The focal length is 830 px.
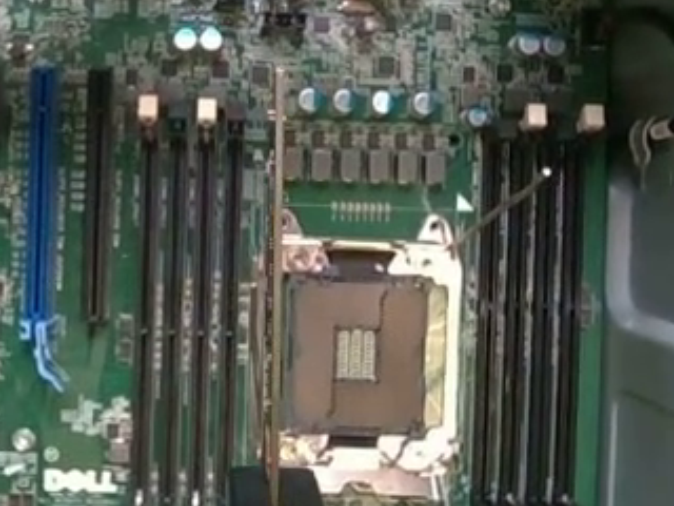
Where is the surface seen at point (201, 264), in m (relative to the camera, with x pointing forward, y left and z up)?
(0.304, 0.050, -0.004)

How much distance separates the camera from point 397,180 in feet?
1.018

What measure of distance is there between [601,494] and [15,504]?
8.55 inches

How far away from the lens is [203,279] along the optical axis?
11.99 inches

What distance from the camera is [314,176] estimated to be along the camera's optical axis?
0.998 feet

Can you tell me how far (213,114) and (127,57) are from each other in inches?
1.74

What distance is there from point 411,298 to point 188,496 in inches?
4.33

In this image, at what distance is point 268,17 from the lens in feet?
0.966

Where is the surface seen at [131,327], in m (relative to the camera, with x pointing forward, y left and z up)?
(0.304, 0.076, -0.028)

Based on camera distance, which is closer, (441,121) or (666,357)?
(666,357)

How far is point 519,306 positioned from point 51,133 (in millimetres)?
183

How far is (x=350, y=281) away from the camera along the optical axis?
31.4 cm

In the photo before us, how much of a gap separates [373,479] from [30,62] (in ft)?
0.648

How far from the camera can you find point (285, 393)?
313mm

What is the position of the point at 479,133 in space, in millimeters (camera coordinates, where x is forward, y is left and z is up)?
(318, -52, 45)

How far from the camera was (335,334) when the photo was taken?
0.315m

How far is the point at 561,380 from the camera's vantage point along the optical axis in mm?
326

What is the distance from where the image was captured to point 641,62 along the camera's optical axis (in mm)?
305

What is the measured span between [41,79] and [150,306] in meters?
0.092

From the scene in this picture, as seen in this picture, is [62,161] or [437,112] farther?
[437,112]

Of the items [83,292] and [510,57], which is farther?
[510,57]
